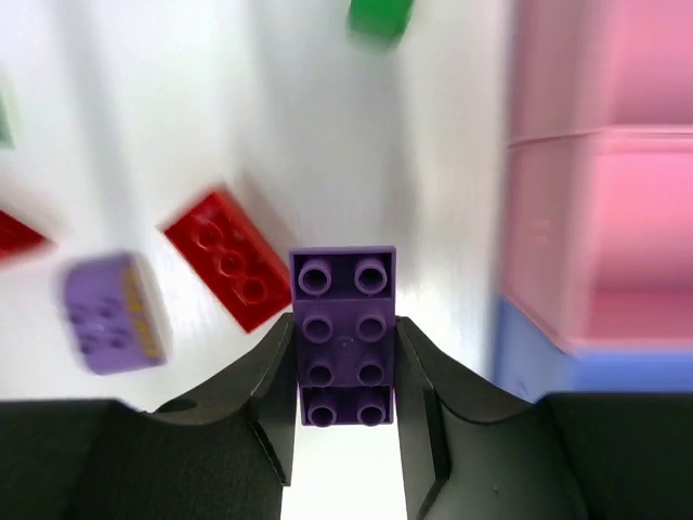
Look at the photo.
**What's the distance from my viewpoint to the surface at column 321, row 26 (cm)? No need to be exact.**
That's 19 cm.

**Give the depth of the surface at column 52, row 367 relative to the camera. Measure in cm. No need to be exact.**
It's 23 cm away.

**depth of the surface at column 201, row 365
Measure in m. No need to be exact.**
Around 0.23 m.

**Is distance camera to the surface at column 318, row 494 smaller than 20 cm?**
No

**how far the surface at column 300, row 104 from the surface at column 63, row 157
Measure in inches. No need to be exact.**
Just about 5 in.

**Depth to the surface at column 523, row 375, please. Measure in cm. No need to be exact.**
About 19 cm from the camera.

